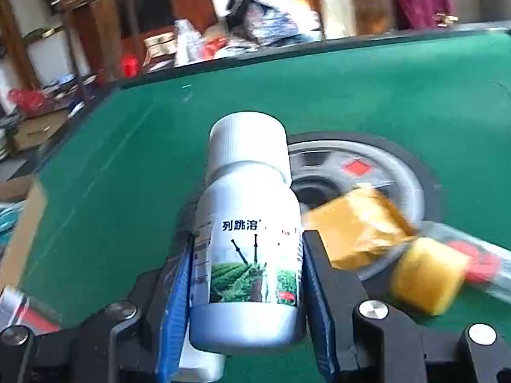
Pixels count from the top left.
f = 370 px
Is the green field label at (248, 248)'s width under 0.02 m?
No.
